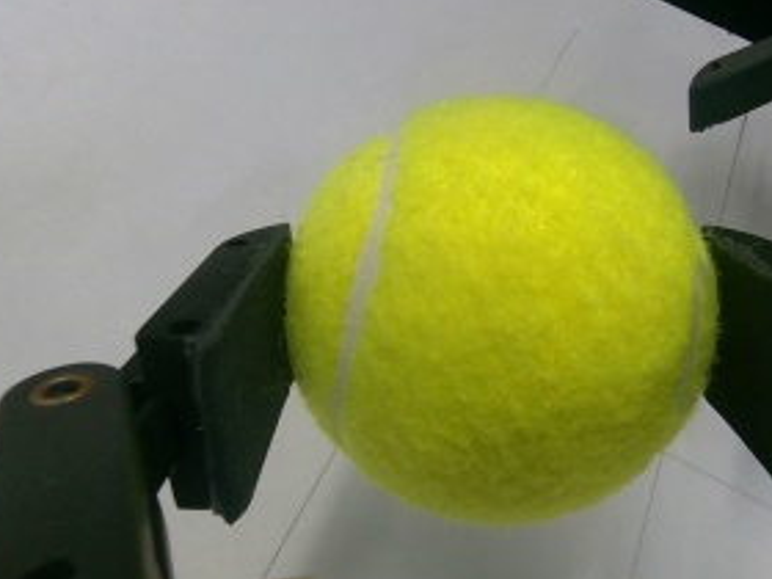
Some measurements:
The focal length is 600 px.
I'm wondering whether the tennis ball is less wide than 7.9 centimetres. Yes
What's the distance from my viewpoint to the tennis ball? About 7.0 centimetres
